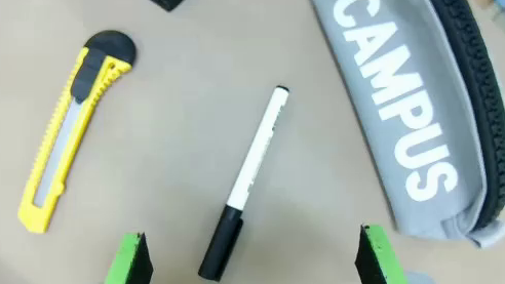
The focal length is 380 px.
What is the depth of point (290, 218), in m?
0.250
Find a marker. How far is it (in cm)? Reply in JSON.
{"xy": [229, 224], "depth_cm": 23.5}
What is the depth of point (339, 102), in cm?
26.2
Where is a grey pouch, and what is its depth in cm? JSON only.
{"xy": [400, 29], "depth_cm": 21.6}
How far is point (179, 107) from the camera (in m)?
0.248
